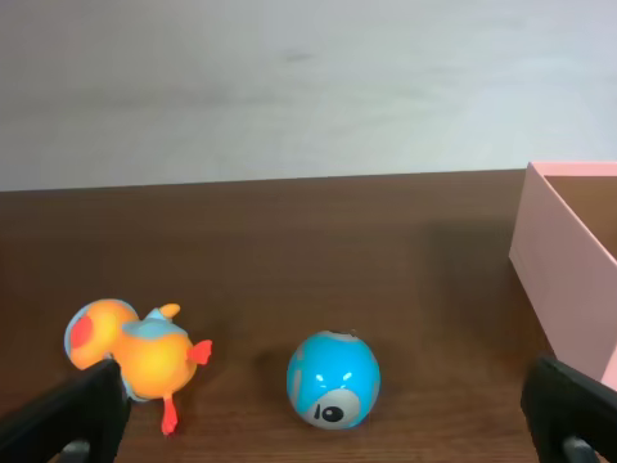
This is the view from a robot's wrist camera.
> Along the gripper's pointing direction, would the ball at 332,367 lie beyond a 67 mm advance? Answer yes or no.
Yes.
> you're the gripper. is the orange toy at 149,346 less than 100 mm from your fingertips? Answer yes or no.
No.
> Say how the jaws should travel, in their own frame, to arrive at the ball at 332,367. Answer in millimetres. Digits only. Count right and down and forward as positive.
[+2, +106, +114]
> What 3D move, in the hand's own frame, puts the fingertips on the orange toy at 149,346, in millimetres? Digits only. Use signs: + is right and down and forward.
[-118, +115, +141]
